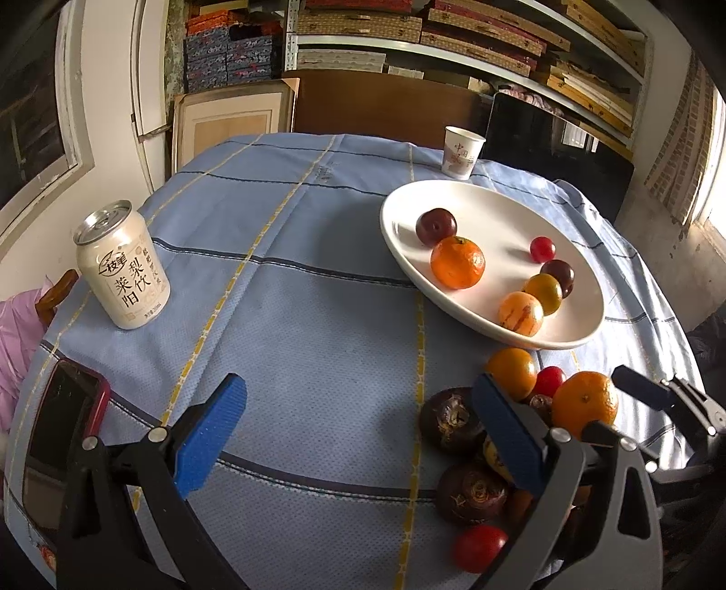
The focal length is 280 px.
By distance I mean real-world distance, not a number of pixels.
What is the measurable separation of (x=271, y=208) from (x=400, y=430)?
0.271 metres

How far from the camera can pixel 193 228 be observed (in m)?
0.269

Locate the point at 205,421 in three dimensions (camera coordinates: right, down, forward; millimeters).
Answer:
(-50, 40, 75)

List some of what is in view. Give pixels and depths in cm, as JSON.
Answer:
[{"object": "drink can", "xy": [120, 268], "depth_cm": 13.9}, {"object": "tablecloth", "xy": [318, 318], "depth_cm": 20.8}]

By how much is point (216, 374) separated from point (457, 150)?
0.465 meters

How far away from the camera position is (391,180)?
1.296ft

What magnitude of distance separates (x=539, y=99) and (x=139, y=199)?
2.067m

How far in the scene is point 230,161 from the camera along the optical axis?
1.317 ft

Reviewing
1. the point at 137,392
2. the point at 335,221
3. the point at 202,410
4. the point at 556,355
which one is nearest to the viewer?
the point at 202,410

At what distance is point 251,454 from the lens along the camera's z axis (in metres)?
0.136

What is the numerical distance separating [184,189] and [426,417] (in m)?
0.400

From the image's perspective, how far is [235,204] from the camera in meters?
0.309

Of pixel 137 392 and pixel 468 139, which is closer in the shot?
pixel 137 392

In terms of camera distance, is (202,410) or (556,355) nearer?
(202,410)

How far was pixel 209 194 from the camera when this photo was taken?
31.9 centimetres

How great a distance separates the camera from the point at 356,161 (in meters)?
0.435

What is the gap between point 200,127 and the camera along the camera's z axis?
1.006 metres

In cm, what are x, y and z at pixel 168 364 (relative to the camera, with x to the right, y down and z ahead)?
(-13.8, 4.7, 16.4)
